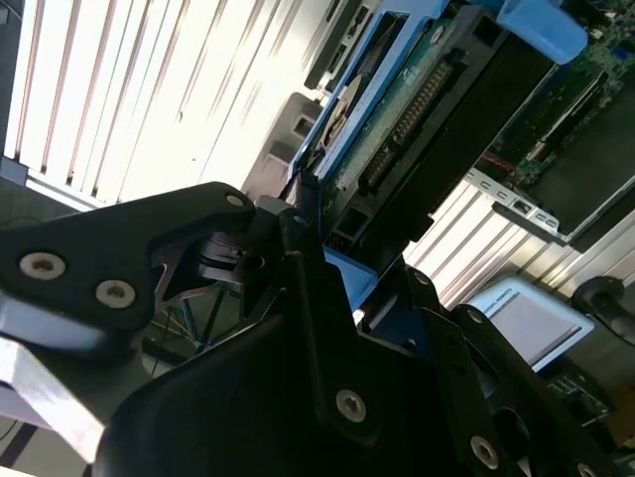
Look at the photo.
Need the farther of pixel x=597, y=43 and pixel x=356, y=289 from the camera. pixel x=597, y=43
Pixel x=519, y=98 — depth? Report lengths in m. about 0.109 m
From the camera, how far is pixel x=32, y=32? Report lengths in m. about 0.500 m
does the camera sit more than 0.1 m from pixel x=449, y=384 no
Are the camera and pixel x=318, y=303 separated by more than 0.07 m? yes
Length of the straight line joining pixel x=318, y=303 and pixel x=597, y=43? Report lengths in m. about 0.562 m
